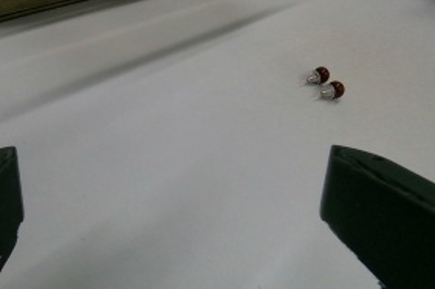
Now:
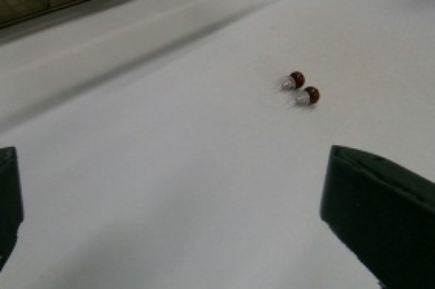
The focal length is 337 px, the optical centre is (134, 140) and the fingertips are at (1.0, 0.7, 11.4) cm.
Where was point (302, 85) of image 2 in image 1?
[327, 80]
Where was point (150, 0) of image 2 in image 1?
out of view
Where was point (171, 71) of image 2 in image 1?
[198, 62]
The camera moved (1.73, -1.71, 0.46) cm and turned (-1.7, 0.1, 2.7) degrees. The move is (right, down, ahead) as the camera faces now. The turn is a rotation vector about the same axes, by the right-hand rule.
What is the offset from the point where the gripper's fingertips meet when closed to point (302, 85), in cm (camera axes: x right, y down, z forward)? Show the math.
Match in image 1: (327, 80)
Lens distortion: small
Without the rotation = (327, 80) rotated by (1.7, -0.1, -2.7) degrees = (324, 61)
Disparity in y = 61 - 85 = -24 px
Pixels from centre = 61 - 140 = -79 px
Depth = (focal length * move down - pixels from centre * move ahead) / disparity = (337 * (-1.71) - (-79) * 0.46) / (-24) = (-576.27 - (-36.34)) / (-24) = -539.93 / (-24) = 22.5 cm
Right of the camera = (x - centre x) * depth / focal length = (302 - 134) * 22.5 / 337 = 11.2 cm
Down from the camera = (y - centre y) * depth / focal length = (85 - 140) * 22.5 / 337 = -3.7 cm
From the fingertips = (right, down, depth) - fingertips = (11.2, -3.7, 22.5) - (1.0, 0.7, 11.4) = (10.2, -4.4, 11.1) cm
Between the fingers? no
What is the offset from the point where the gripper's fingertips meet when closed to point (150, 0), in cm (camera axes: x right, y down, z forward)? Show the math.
Match in image 1: out of view, so can't triangulate
Depth: about 28.1 cm
Right of the camera = (x - centre x) * depth / focal length = (150 - 134) * 28.1 / 337 = 1.3 cm
Down from the camera = (y - centre y) * depth / focal length = (0 - 140) * 28.1 / 337 = -11.7 cm
From the fingertips = (right, down, depth) - fingertips = (1.3, -11.7, 28.1) - (1.0, 0.7, 11.4) = (0.3, -12.4, 16.7) cm
Between the fingers? no
